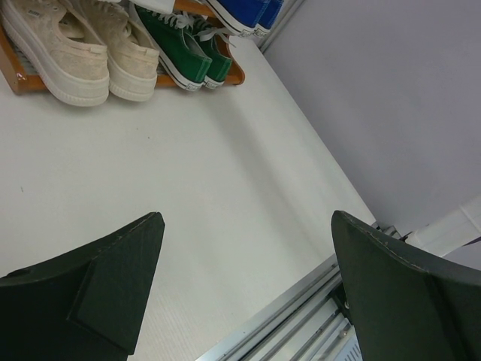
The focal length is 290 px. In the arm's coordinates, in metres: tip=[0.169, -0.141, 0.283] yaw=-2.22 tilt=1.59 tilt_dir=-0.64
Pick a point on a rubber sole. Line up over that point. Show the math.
Rubber sole: at (77, 92)
Going straight down, the gripper lands at: (112, 333)
Error right in the picture ~ -0.144 m
Error up in the picture ~ 0.269 m
Picture right, in the arm's axes = (cos(yaw), sin(yaw)) = (cos(-2.22), sin(-2.22)) = (-0.605, -0.797)
Picture up, in the arm's axes = (-sin(yaw), cos(yaw)) = (0.797, -0.605)
Move = error right * picture right + error up * picture up = -0.144 * (-0.605, -0.797) + 0.269 * (0.797, -0.605) = (0.302, -0.048) m
New position = tip + move = (0.169, -0.141) + (0.302, -0.048) = (0.471, -0.189) m
Distance to move = sqrt(0.302**2 + (-0.048)**2) = 0.306 m
Lined up before moving (within 0.02 m)? 0.306 >= 0.02, so no
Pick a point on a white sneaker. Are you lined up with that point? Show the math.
White sneaker: at (57, 40)
Going straight down, the gripper lands at: (112, 333)
Error right in the picture ~ -0.184 m
Error up in the picture ~ 0.292 m
Picture right, in the arm's axes = (cos(yaw), sin(yaw)) = (cos(-2.22), sin(-2.22)) = (-0.605, -0.797)
Picture up, in the arm's axes = (-sin(yaw), cos(yaw)) = (0.797, -0.605)
Move = error right * picture right + error up * picture up = -0.184 * (-0.605, -0.797) + 0.292 * (0.797, -0.605) = (0.344, -0.030) m
New position = tip + move = (0.169, -0.141) + (0.344, -0.030) = (0.513, -0.171) m
Distance to move = sqrt(0.344**2 + (-0.030)**2) = 0.345 m
Lined up (within 0.02 m)? 0.345 >= 0.02, so no
